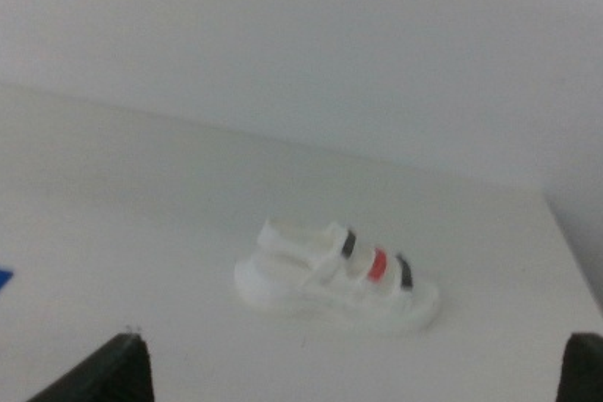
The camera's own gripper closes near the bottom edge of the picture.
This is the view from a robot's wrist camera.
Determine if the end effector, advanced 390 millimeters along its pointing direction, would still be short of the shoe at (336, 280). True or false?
false

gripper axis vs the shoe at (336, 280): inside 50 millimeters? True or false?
false

